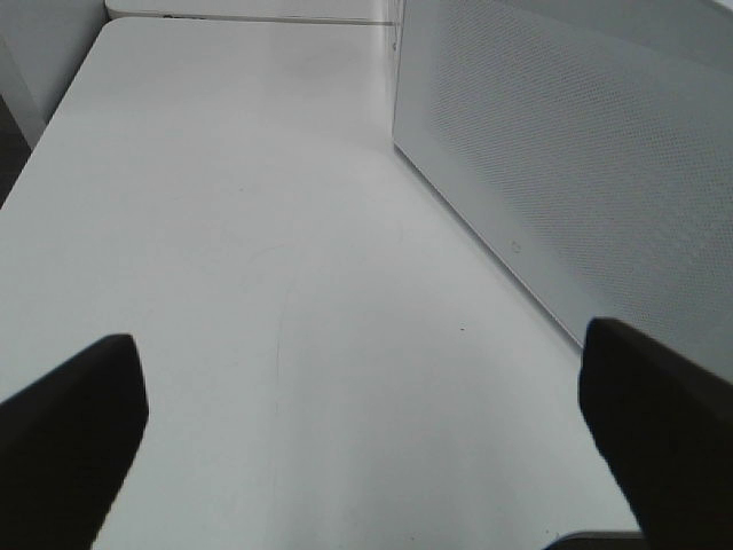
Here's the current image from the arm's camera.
**Which of these two is further from the camera: the perforated white panel @ x=573, y=172, the spot at x=473, y=109?**
The spot at x=473, y=109

**Along the viewing direction, how far away is the spot at x=50, y=67? Round it. Spell it out.**
Fifty-eight centimetres

**If you stretched a string from the spot at x=473, y=109 straight to the spot at x=296, y=209, how long would it be? Round it. Spell it out.**
Seventeen centimetres

